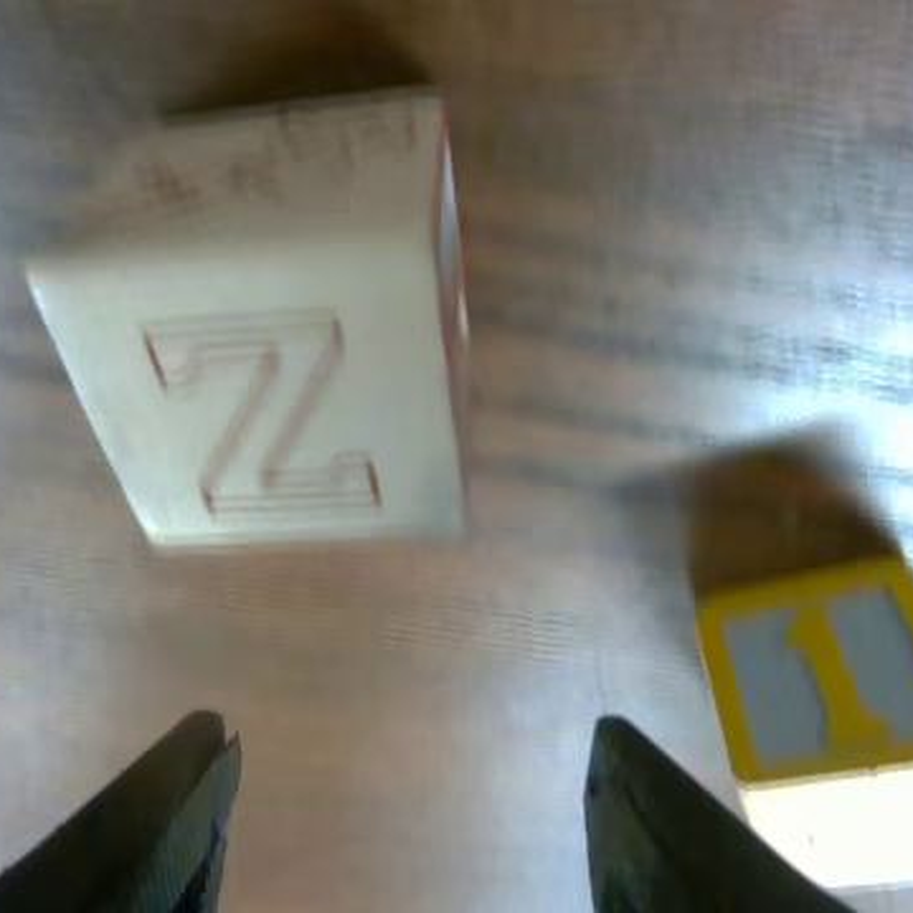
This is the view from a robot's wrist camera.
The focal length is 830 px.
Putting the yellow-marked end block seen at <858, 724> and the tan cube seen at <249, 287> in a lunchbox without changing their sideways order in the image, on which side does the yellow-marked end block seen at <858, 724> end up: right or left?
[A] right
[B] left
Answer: A
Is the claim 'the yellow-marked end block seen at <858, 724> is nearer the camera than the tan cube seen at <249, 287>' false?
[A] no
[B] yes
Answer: B
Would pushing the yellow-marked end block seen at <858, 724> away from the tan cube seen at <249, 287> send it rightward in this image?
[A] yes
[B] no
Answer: A
